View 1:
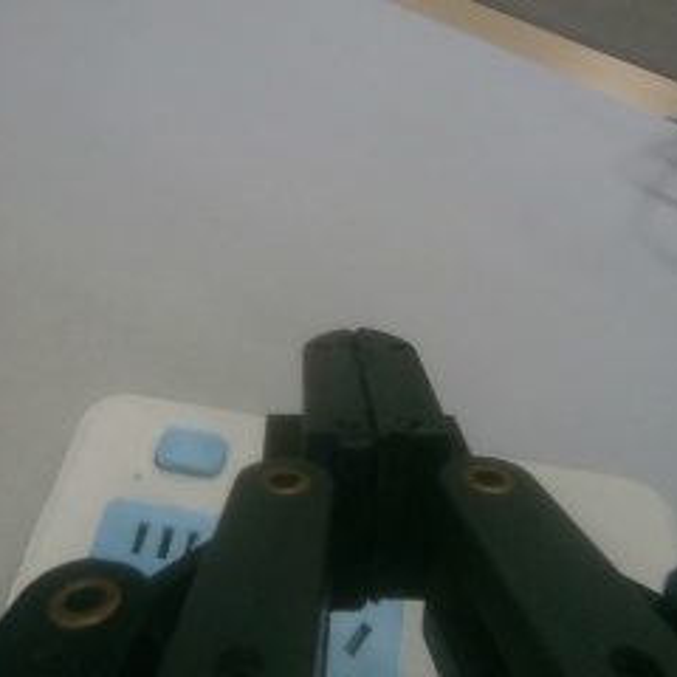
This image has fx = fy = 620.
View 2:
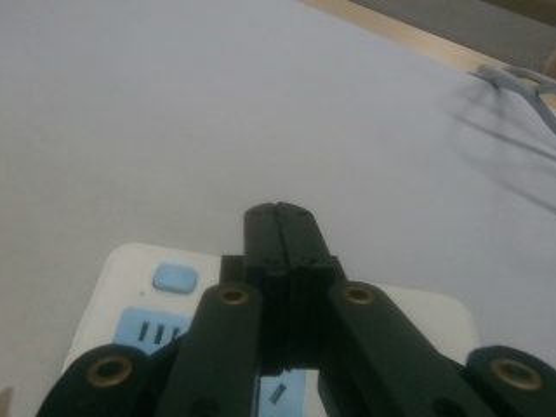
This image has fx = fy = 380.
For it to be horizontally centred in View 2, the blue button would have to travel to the right.
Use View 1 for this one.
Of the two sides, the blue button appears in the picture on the left.
